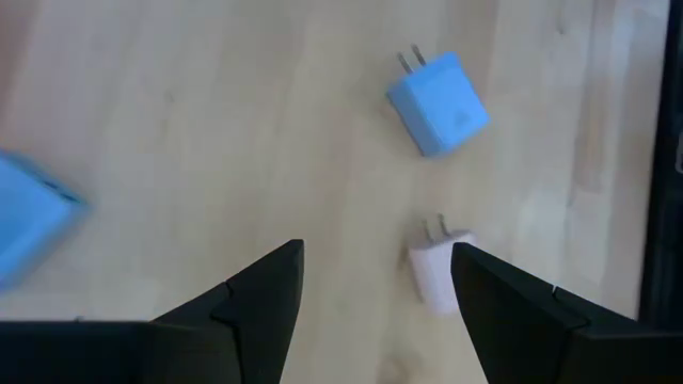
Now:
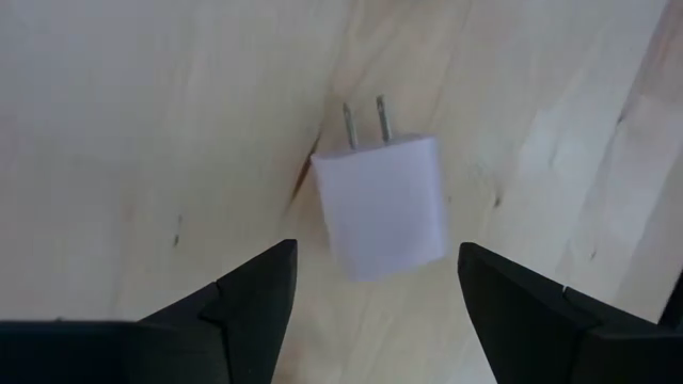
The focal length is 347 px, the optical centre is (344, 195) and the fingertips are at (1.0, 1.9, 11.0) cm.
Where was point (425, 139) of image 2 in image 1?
[472, 234]
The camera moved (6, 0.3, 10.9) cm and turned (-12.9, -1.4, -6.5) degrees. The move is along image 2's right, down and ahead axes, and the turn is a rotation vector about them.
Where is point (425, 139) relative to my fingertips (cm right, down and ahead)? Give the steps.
In image 1: (472, 234)
Lens distortion: small
Corrected for the turn = (472, 234) rotated by (12.9, 1.4, 6.5) degrees = (480, 171)
Disparity in x = 480 - 425 = 55 px
Pixels from centre = 480 - 344 = 136 px
Depth = (focal length * move right - pixels from centre * move ahead) / disparity = (347 * 6 - 136 * 10.9) / 55 = (2082 - 1482.4) / 55 = 599.6 / 55 = 10.9 cm
Right of the camera = (x - centre x) * depth / focal length = (425 - 344) * 10.9 / 347 = 2.5 cm
Down from the camera = (y - centre y) * depth / focal length = (139 - 195) * 10.9 / 347 = -1.8 cm
Offset = (right, down, depth) - fingertips = (2.5, -1.8, 10.9) - (1.0, 1.9, 11.0) = (1.5, -3.7, -0.1) cm
Would the fingertips close on that exact spot? no
